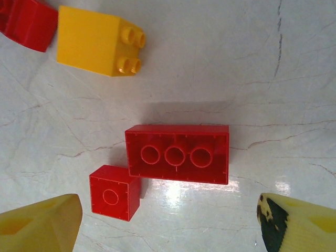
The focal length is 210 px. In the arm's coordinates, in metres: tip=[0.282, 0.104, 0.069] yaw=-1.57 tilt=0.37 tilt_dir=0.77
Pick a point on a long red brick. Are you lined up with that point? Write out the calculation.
Long red brick: pixel (178, 153)
Spot straight below the gripper: (183, 172)
Error right in the image ≈ -0.005 m
Error up in the image ≈ 0.011 m
Image right, in the arm's axes = (cos(yaw), sin(yaw)) = (cos(-1.57), sin(-1.57)) = (0.001, -1.000)
Image up, in the arm's axes = (-sin(yaw), cos(yaw)) = (1.000, 0.001)
Move = error right * image right + error up * image up = -0.005 * (0.001, -1.000) + 0.011 * (1.000, 0.001) = (0.011, 0.005) m
Target = tip + move = (0.282, 0.104) + (0.011, 0.005) = (0.293, 0.109) m
Distance to move = sqrt(0.011^2 + 0.005^2) = 0.012 m
Lined up (within 0.02 m)? 0.012 < 0.02, so yes
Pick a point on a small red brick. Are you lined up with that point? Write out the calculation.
Small red brick: pixel (114, 190)
Spot straight below the gripper: (183, 172)
Error right in the image ≈ -0.050 m
Error up in the image ≈ -0.019 m
Image right, in the arm's axes = (cos(yaw), sin(yaw)) = (cos(-1.57), sin(-1.57)) = (0.001, -1.000)
Image up, in the arm's axes = (-sin(yaw), cos(yaw)) = (1.000, 0.001)
Move = error right * image right + error up * image up = -0.050 * (0.001, -1.000) + (-0.019) * (1.000, 0.001) = (-0.019, 0.050) m
Target = tip + move = (0.282, 0.104) + (-0.019, 0.050) = (0.263, 0.154) m
Distance to move = sqrt((-0.019)^2 + 0.050^2) = 0.053 m
Lined up (within 0.02 m)? 0.053 >= 0.02, so no
